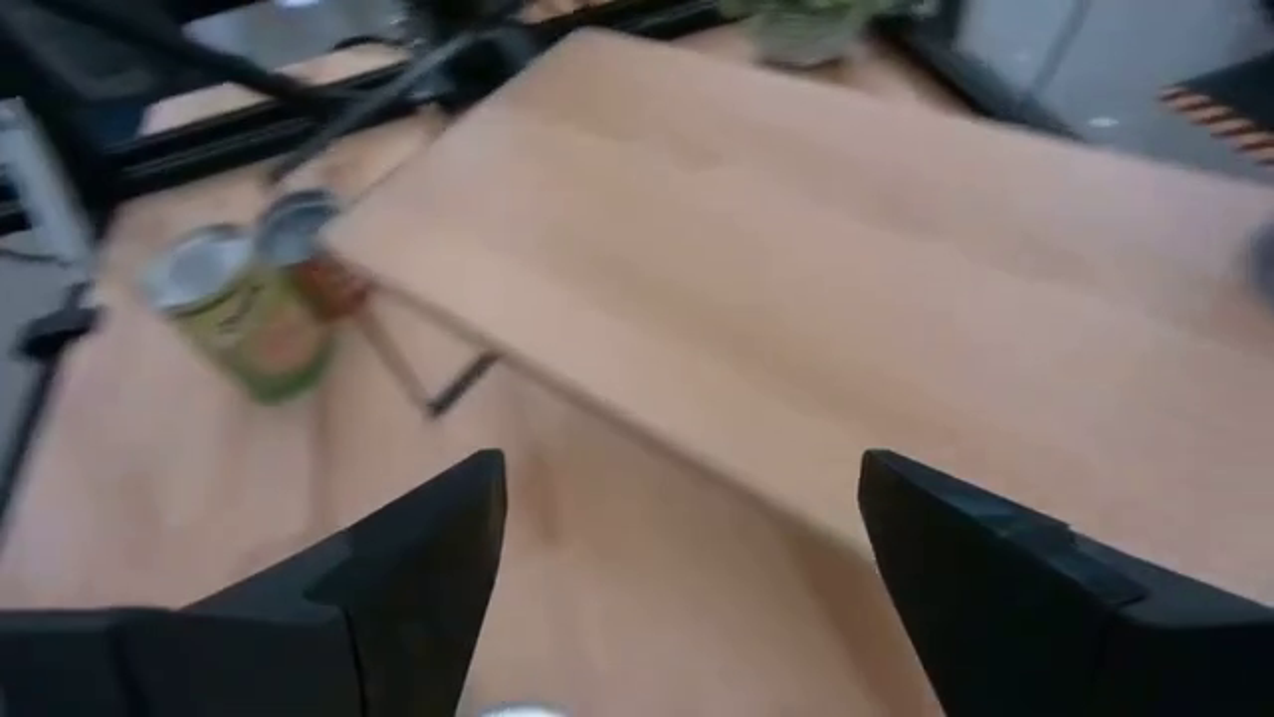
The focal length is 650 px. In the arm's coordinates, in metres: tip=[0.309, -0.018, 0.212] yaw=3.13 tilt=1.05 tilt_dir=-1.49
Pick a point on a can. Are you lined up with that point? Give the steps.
Can: pixel (227, 297)
Where the gripper would land if lowered vertically: (719, 615)
Error right in the image ≈ -0.258 m
Error up in the image ≈ 0.198 m
Image right, in the arm's axes = (cos(yaw), sin(yaw)) = (cos(3.13), sin(3.13)) = (-1.000, 0.012)
Image up, in the arm's axes = (-sin(yaw), cos(yaw)) = (-0.012, -1.000)
Move = error right × image right + error up × image up = -0.258 × (-1.000, 0.012) + 0.198 × (-0.012, -1.000) = (0.256, -0.201) m
New position = tip + move = (0.309, -0.018) + (0.256, -0.201) = (0.565, -0.219) m
Length of the move = √(0.256² + (-0.201)²) = 0.325 m
Lined up (within 0.02 m)? 0.325 ≥ 0.02, so no
